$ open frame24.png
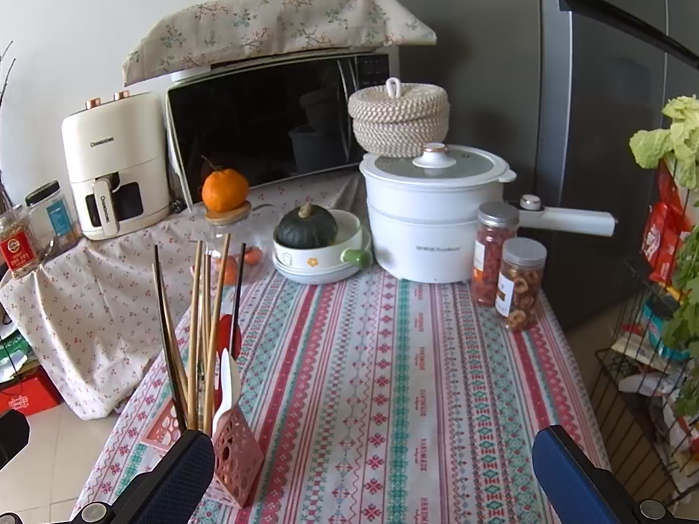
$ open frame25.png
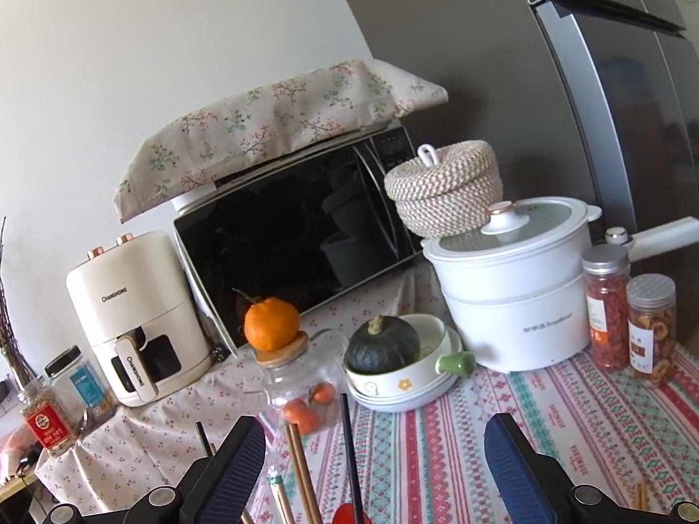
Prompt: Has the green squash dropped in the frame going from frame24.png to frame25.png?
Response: yes

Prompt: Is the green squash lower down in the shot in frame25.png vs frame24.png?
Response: yes

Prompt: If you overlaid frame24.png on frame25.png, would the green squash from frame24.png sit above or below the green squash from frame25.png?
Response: above

